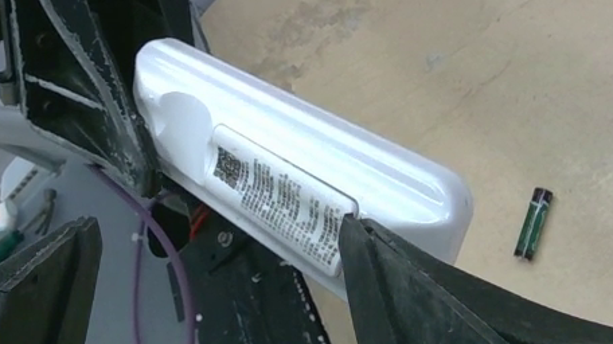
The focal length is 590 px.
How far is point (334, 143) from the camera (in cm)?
16.4
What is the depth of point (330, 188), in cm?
15.8
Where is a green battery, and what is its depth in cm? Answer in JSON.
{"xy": [542, 195], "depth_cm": 34.0}
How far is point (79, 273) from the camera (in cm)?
10.8
